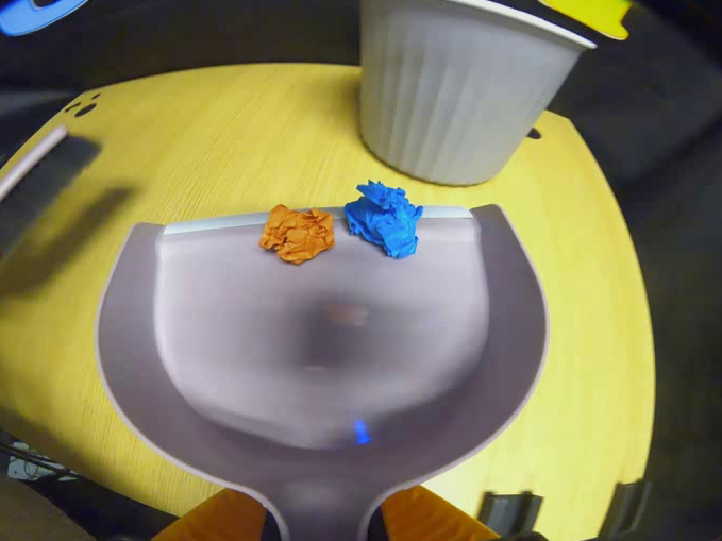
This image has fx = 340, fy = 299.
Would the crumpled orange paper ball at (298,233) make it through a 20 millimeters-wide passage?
Nope
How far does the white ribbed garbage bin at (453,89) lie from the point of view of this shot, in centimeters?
16.4 centimeters
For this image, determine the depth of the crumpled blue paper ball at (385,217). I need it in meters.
0.166 meters
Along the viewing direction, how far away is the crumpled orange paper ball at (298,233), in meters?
0.175 meters
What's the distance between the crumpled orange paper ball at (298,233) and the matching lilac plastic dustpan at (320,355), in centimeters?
7.4 centimeters
